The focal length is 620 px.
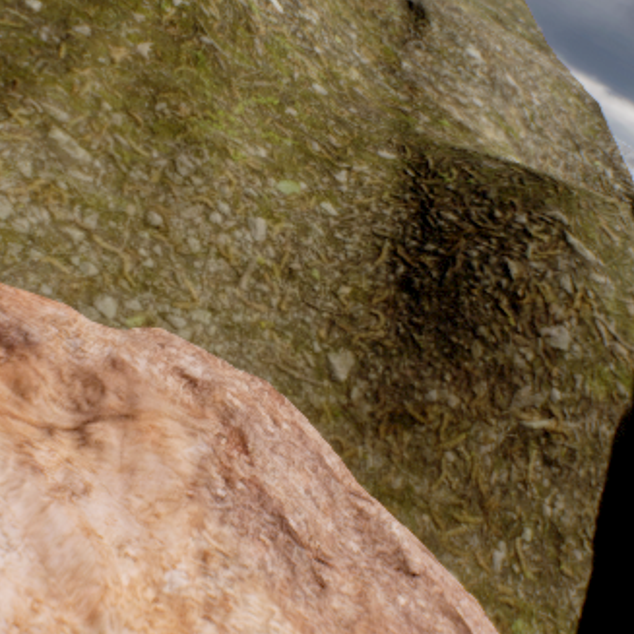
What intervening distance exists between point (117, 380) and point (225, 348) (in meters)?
5.42

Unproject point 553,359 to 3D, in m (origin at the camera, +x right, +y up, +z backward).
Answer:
(10.83, -1.86, -30.09)

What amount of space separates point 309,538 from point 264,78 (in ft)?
88.9

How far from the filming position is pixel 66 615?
15.2 meters

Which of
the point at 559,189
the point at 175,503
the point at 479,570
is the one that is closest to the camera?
the point at 175,503

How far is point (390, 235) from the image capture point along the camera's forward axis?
1253 inches

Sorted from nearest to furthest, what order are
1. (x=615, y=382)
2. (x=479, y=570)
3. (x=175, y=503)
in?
1. (x=175, y=503)
2. (x=479, y=570)
3. (x=615, y=382)

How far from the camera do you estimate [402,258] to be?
1218 inches

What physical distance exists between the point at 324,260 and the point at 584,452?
1453cm

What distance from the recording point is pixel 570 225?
33682 mm

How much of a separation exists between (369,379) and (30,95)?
19.5 meters

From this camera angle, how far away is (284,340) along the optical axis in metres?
26.7

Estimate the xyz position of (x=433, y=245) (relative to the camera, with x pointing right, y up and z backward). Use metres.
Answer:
(5.72, 3.70, -31.63)

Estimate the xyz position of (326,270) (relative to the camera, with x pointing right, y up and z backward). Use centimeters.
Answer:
(37, 231, -2976)

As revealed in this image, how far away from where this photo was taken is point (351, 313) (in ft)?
95.0

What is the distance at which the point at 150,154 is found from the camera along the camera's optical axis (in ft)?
91.9

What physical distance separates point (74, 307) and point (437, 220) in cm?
1922

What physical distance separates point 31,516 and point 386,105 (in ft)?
121

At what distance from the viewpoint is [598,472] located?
97.2 ft

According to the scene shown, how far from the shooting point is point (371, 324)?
2878 centimetres

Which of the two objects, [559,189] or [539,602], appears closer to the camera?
[539,602]

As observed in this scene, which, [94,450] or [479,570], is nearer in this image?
[94,450]

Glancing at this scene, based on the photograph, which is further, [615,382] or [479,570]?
[615,382]
